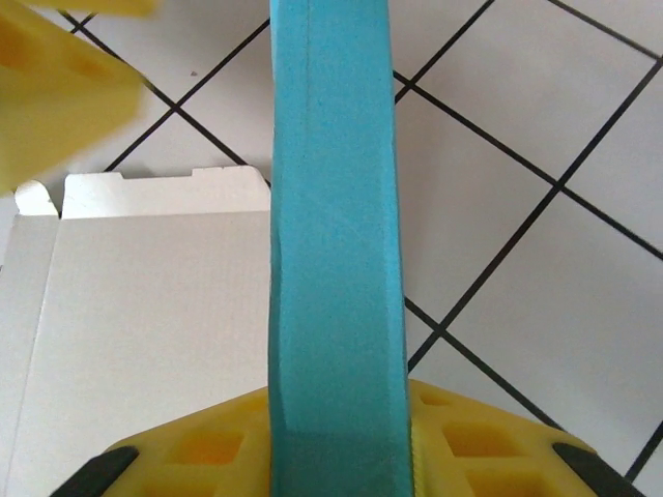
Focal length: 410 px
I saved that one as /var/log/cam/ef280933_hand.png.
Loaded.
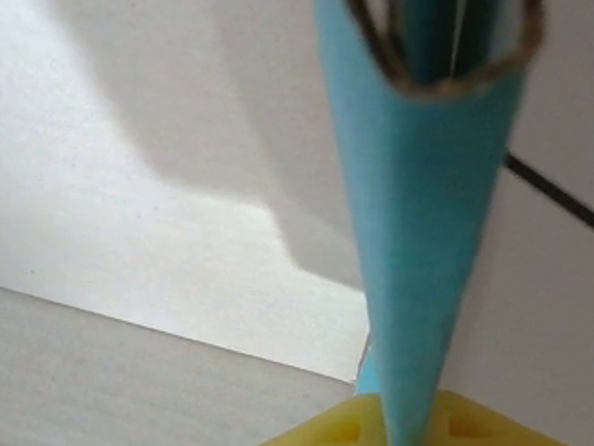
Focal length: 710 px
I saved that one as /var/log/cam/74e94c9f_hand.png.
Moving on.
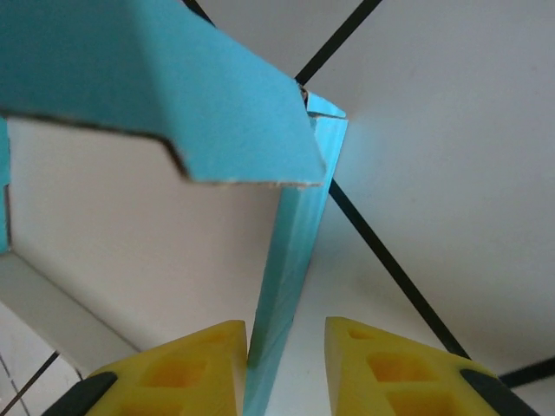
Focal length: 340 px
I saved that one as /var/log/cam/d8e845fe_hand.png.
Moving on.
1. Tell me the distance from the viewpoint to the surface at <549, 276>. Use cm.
About 8.0 cm.
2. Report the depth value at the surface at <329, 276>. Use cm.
About 10.9 cm.
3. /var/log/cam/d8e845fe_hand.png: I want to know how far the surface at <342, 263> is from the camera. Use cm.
About 10.6 cm.
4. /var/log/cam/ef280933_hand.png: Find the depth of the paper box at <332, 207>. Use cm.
About 7.9 cm.
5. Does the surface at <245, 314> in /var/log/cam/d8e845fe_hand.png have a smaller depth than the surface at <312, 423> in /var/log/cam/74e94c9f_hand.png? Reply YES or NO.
NO.
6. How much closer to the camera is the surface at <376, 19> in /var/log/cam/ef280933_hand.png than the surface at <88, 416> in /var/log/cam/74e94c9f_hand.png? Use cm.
6.1 cm.
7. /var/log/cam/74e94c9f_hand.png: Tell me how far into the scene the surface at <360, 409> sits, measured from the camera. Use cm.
About 8.8 cm.
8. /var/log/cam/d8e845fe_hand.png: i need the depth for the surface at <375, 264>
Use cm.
About 10.0 cm.
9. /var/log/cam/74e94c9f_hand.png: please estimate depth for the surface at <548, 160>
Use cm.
About 15.9 cm.
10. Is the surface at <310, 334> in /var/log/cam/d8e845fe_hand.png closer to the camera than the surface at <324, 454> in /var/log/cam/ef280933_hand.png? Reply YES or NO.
NO.
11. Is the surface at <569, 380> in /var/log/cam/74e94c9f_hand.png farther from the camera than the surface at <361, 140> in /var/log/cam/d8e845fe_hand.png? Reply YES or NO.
YES.
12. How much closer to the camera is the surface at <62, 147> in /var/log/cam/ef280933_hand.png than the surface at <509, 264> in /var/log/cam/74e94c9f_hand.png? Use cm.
6.4 cm.
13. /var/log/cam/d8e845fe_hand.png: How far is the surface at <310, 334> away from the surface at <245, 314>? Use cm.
About 2.7 cm.
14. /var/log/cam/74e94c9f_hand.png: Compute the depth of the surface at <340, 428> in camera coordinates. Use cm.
About 8.2 cm.
